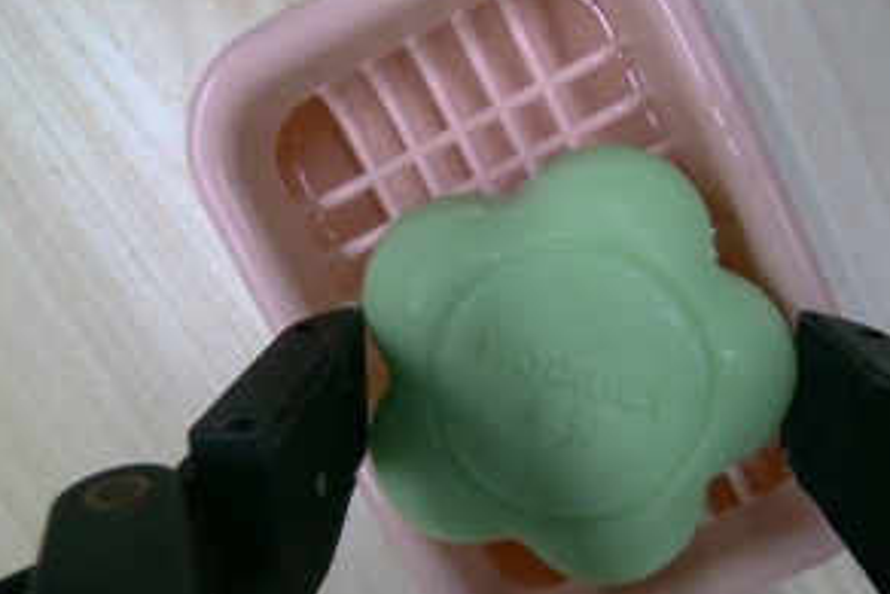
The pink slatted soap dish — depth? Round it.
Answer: approximately 4 inches
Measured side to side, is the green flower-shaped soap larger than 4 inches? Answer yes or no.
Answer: no
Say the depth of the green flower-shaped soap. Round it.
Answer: approximately 3 inches
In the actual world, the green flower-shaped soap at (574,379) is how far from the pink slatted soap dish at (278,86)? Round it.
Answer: approximately 3 inches
